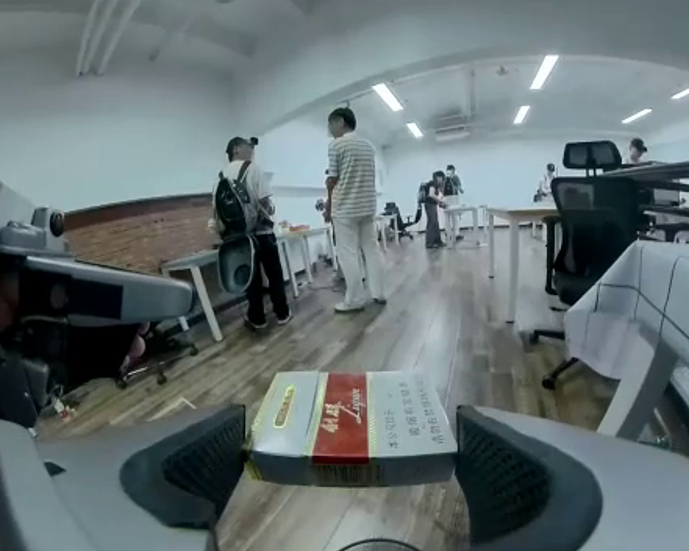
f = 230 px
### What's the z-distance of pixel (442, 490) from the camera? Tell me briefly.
Somewhere near 0.5 m.

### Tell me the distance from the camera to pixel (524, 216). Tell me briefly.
Roughly 1.2 m from the viewpoint.

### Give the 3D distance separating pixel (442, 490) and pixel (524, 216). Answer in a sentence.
The distance is about 1.4 m.

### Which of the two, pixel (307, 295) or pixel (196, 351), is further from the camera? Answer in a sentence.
Pixel (307, 295) is deeper.

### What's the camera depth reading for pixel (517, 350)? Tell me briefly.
Somewhere near 1.1 m.

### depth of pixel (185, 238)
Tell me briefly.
About 2.4 m.

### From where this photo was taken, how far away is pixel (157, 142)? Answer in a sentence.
Its depth is about 2.0 m.

